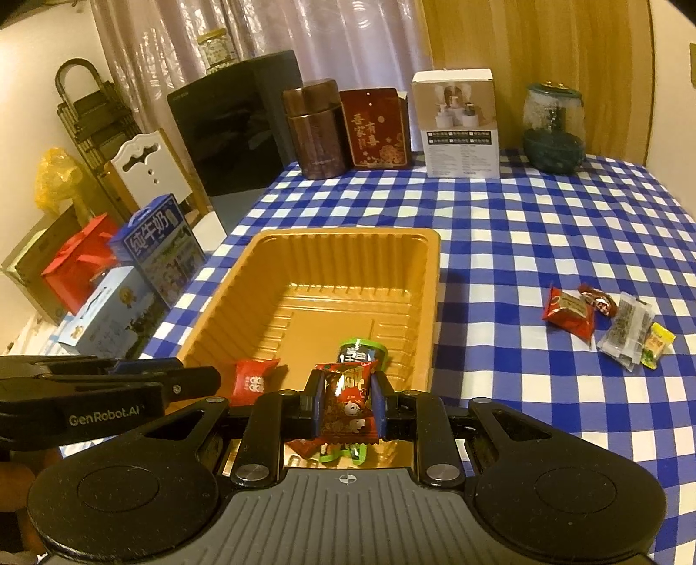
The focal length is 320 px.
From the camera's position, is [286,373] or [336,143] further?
[336,143]

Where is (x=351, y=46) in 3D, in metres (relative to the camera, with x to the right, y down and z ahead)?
(0.019, -1.140, 1.131)

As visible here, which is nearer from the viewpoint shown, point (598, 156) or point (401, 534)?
point (401, 534)

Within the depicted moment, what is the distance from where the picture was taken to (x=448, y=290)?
1.147 ft

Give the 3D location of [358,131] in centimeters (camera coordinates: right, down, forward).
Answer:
(2.1, -31.6, 55.1)

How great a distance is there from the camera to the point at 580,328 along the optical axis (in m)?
0.252

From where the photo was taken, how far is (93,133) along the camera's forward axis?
1.338 m

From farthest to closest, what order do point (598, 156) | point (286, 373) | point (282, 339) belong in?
point (598, 156)
point (282, 339)
point (286, 373)

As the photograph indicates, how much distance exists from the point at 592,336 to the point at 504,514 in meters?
0.306

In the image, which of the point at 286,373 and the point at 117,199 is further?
the point at 117,199

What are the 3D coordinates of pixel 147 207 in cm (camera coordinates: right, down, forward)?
(-57.8, -27.0, 78.7)

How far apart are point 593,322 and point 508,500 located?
29.8 cm

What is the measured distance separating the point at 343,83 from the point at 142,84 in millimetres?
1282

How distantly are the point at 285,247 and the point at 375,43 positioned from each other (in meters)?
1.281

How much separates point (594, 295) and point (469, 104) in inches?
13.69

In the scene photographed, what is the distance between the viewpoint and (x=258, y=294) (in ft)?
1.178

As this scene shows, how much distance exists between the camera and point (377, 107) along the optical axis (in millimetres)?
503

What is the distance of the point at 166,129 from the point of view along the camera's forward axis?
157.6cm

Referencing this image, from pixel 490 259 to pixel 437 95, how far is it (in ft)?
0.941

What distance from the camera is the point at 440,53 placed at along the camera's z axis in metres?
0.471

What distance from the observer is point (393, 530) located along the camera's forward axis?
0.140ft

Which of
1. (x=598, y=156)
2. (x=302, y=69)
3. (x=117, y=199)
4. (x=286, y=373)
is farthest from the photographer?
(x=117, y=199)

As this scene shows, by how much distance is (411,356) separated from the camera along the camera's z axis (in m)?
0.252
